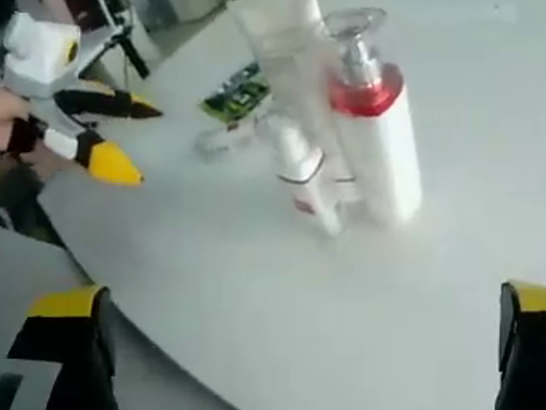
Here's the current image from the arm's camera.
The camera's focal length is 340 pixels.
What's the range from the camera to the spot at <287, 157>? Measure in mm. 206
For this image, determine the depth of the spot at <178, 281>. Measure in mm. 317
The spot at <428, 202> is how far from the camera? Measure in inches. 10.1
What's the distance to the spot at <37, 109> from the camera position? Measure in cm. 25.3
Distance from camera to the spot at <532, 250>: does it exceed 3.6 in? Yes
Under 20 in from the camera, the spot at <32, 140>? Yes
